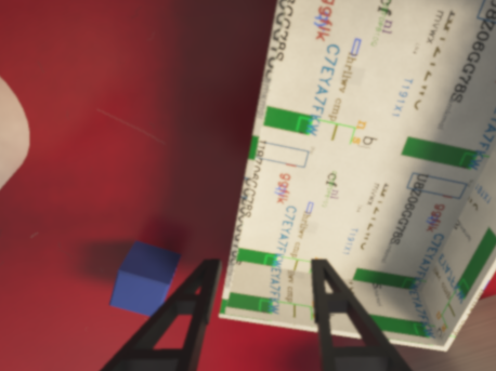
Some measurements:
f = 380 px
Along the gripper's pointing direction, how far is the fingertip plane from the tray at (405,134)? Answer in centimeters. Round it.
4 centimeters more.
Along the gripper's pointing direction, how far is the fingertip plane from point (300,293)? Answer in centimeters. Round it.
3 centimeters more.
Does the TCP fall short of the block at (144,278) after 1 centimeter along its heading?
yep
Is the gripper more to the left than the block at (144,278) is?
nope
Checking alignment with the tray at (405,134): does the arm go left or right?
It's right for the tray at (405,134).
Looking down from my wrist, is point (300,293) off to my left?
nope
